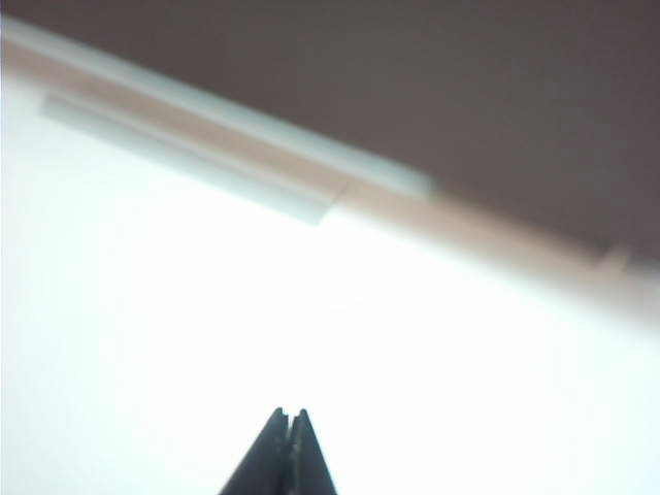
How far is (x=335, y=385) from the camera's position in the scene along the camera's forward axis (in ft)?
1.11

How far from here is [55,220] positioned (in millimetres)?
416

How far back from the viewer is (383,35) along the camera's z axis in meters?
0.50

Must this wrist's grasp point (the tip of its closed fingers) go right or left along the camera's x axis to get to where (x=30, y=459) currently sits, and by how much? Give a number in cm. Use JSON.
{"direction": "left", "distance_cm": 15.9}

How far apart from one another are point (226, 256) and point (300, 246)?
73 millimetres

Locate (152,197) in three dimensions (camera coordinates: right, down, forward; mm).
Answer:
(-184, -49, 472)

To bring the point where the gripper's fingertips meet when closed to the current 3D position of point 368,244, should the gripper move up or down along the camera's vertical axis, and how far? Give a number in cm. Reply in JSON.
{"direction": "up", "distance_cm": 3.8}

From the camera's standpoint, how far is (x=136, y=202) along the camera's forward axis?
46.0 centimetres

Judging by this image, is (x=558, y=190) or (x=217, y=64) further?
(x=217, y=64)

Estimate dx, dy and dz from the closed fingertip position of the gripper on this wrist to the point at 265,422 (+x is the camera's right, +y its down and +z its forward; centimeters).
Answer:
(-3.6, 7.5, 20.4)

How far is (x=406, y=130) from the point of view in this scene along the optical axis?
1.835 ft

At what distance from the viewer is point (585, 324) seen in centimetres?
45.6

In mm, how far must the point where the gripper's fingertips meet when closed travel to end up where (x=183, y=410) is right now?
232

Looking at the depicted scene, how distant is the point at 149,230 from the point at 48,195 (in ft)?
0.34

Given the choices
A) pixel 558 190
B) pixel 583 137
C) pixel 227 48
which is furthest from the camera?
pixel 227 48

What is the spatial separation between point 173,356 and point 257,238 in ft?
0.51

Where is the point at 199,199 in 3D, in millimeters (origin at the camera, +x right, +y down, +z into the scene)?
(-141, -48, 485)

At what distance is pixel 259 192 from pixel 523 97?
11.62 inches

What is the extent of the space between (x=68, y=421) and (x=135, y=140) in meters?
0.36

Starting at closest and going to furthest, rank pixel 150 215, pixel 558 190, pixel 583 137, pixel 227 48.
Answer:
1. pixel 150 215
2. pixel 583 137
3. pixel 558 190
4. pixel 227 48

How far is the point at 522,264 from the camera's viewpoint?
0.52 m

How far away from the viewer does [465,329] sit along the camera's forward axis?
0.41 m

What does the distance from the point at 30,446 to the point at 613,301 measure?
0.52 m

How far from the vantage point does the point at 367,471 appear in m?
0.29

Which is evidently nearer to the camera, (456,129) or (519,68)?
(519,68)

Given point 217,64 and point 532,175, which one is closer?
point 532,175

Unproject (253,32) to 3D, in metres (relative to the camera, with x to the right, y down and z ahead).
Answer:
(-0.098, -0.254, 0.560)
